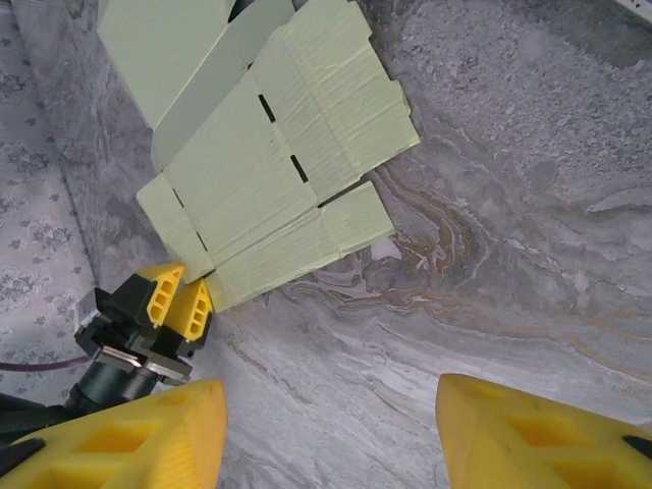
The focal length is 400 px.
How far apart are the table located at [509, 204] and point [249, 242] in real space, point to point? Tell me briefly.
I get 20.0 cm.
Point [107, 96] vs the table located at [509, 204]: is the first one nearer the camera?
Nope
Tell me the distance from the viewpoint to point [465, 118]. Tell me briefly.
19.4 cm or so.
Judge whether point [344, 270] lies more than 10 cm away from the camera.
Yep
